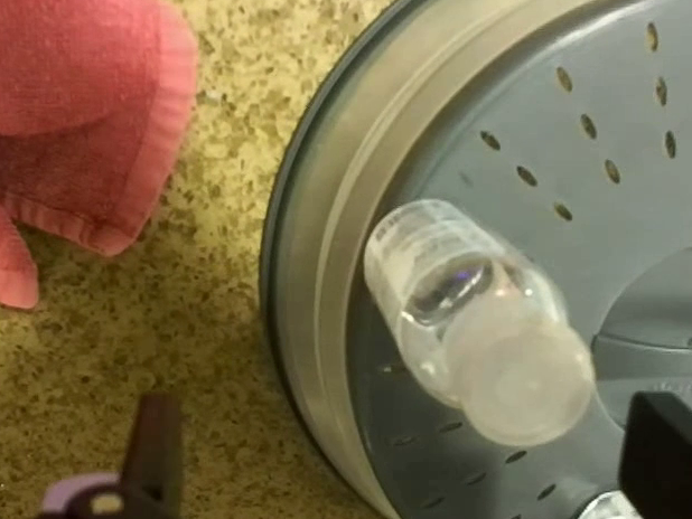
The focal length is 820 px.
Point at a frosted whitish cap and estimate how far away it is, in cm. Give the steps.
Position in the image: (515, 355)
Opposite edges: (446, 332), (582, 414)
Size in the image = √((582 − 446)² + (414 − 332)²) = 159 px
Real size ≈ 2.8 cm
Depth = focal length × real size / size in the image = 820 × 2.8 / 159 = 14.4 cm
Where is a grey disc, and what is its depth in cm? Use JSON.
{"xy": [690, 114], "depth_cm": 22.2}
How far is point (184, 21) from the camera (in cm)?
28.6
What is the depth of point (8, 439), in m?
0.348
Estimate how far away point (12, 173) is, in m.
0.308
